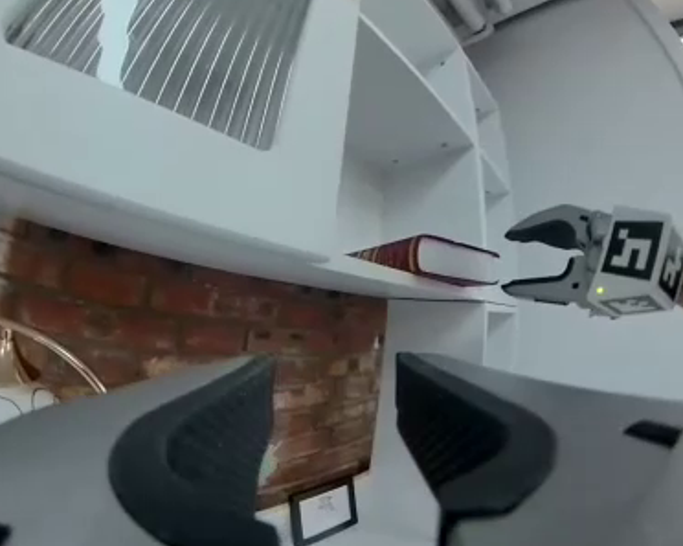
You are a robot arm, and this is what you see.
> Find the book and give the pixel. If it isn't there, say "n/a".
column 432, row 258
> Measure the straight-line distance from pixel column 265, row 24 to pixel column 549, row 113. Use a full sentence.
From pixel column 265, row 24 to pixel column 549, row 113 it is 128.4 cm.
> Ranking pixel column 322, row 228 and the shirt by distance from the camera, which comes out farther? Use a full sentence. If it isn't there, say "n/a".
n/a
